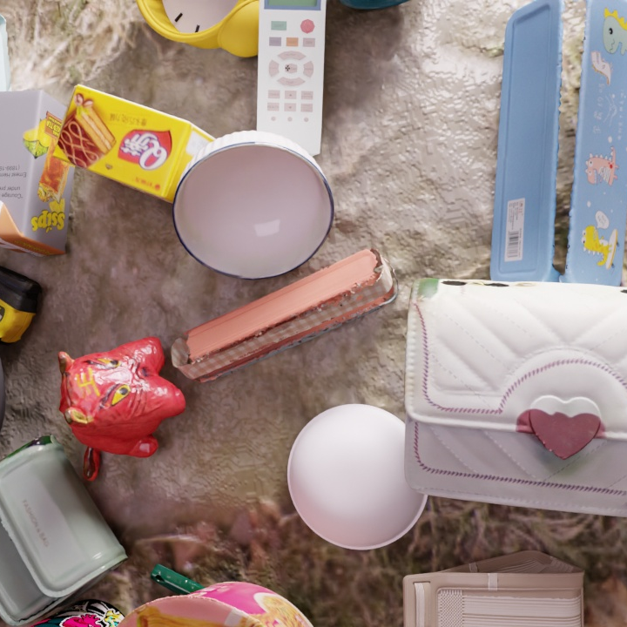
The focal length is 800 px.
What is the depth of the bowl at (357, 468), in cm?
59.1
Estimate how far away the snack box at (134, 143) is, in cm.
63.3
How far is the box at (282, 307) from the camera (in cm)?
62.3
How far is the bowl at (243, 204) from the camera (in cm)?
60.4
